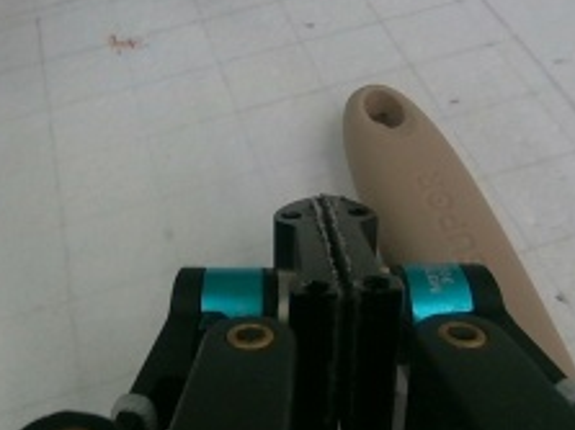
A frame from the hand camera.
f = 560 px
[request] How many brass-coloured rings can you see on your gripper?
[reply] There are two brass-coloured rings.
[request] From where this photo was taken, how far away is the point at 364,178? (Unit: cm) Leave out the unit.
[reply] 10.9
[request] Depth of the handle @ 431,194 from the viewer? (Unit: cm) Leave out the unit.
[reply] 9.9
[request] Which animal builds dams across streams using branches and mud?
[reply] Beavers build dams out of branches and mud.
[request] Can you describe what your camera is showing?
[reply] My black gripper with teal parts is over a pale surface marked with faint lines, next to a long, rounded object with a hole near its end.
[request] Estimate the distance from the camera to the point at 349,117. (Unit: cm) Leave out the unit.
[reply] 12.6
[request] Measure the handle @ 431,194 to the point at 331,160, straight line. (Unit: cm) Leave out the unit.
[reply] 3.9
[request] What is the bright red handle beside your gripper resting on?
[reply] The handle is beige, not red; it's on a white surface with grid lines.
